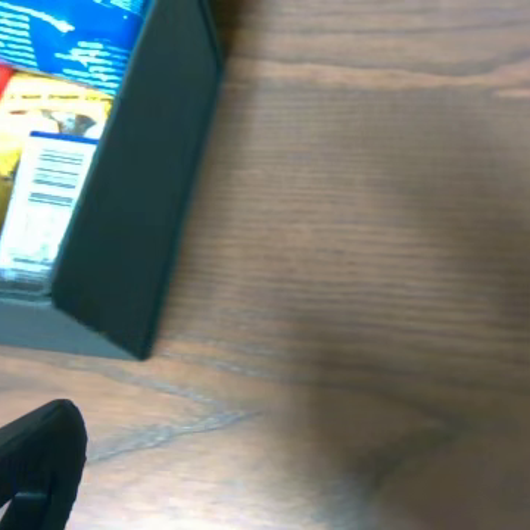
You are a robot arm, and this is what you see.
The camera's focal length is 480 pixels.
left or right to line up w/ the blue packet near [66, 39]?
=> I'm going with left.
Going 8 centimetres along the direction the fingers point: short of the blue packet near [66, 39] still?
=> Yes.
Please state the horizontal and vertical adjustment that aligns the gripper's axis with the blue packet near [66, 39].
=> The gripper should go 10.8 centimetres to the left and 7.4 centimetres up.
